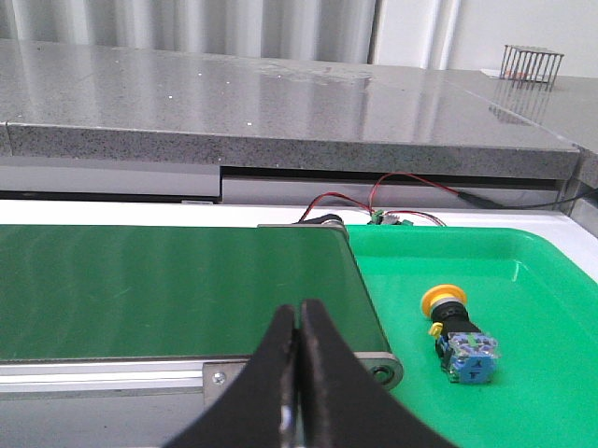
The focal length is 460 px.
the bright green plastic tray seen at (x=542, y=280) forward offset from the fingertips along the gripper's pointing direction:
31.0 cm.
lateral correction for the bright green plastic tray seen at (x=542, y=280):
Right.
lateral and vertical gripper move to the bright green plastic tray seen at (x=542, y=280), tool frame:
Right by 23.8 cm; down by 15.2 cm.
